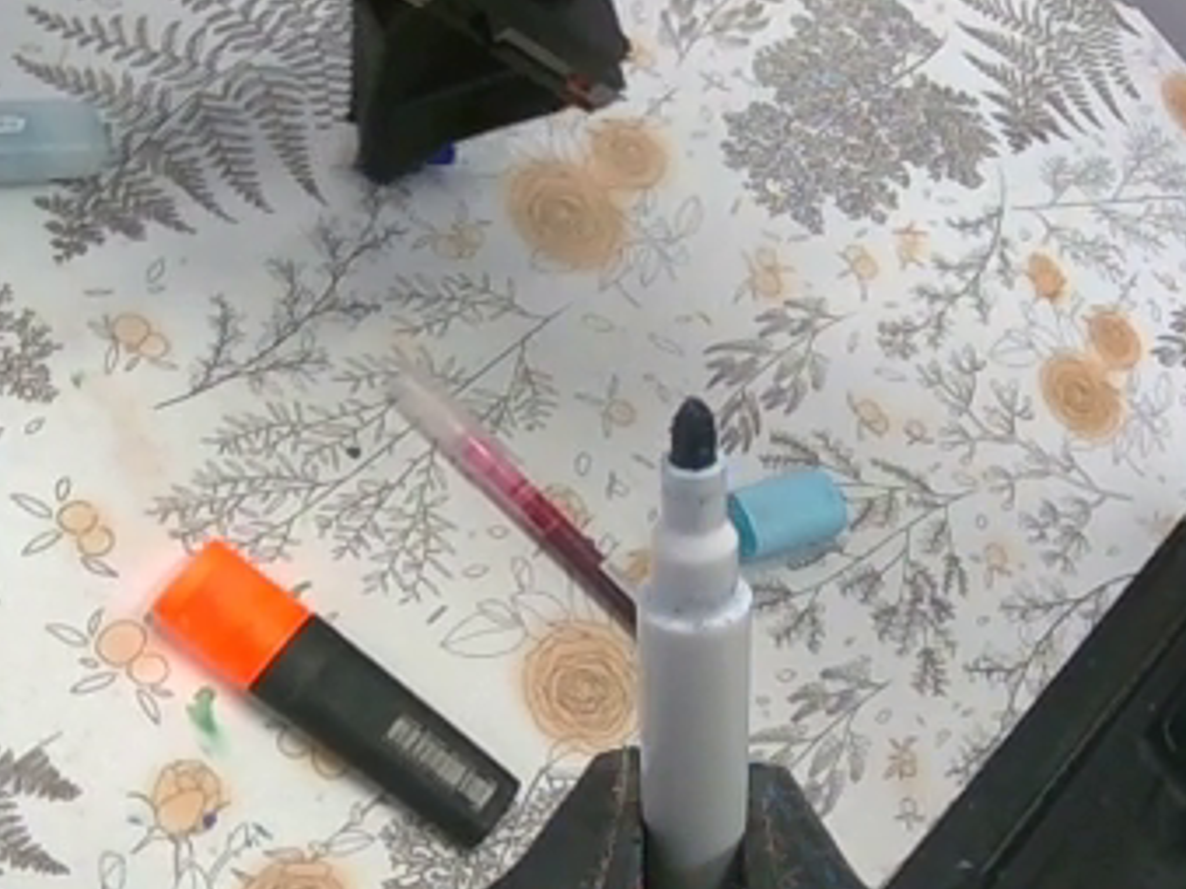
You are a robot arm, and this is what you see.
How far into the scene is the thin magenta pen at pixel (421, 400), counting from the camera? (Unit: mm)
Roughly 418 mm.
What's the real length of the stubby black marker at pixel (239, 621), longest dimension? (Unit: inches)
Looks like 4.1 in.
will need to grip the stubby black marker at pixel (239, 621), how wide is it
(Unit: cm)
It measures about 2.4 cm.
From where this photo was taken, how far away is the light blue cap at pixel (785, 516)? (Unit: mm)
The depth is 439 mm.
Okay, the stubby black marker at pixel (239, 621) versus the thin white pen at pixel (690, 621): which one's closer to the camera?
The nearer one is the thin white pen.
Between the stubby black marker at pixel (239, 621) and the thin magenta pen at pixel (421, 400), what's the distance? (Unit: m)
It's about 0.099 m.
